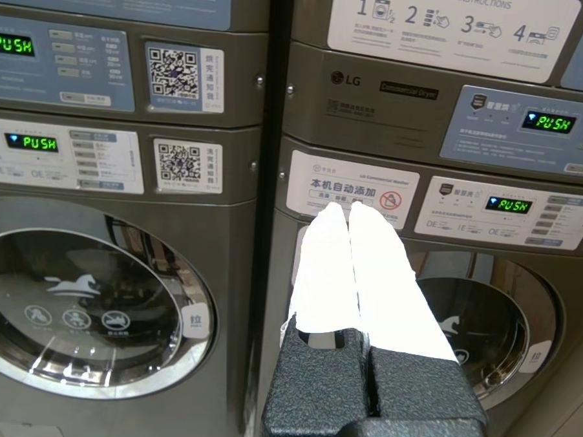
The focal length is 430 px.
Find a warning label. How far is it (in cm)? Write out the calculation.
Pixel: (326, 180)
Endpoints: (289, 180), (411, 203)
Size in pixels = √((411 − 289)² + (203 − 180)²) = 124 px
Actual size ≈ 19.0 cm
Distance from the camera = focal length × actual size ÷ size in pixels = 430 × 19.0 ÷ 124 = 65.9 cm
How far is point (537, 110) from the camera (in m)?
0.556
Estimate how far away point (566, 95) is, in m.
0.546
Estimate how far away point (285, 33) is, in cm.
56.4
